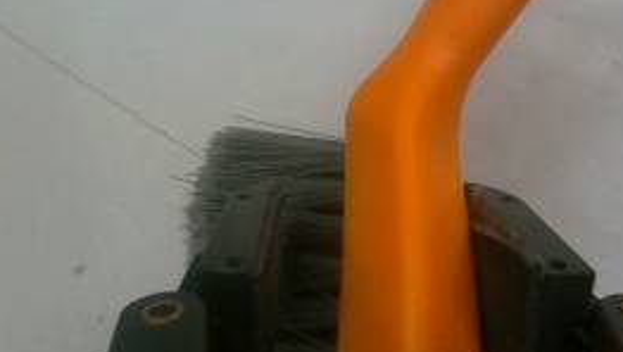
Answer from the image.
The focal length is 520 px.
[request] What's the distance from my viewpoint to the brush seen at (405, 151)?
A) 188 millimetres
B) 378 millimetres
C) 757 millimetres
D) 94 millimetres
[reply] D
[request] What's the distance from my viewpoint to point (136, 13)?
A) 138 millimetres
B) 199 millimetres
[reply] B
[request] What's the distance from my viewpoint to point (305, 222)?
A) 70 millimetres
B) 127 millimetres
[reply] B
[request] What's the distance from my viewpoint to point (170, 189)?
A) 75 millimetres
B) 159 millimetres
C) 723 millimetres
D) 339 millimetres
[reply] B
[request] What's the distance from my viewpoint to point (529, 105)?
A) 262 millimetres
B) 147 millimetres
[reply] B
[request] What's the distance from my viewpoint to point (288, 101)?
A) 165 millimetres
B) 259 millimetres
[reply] A
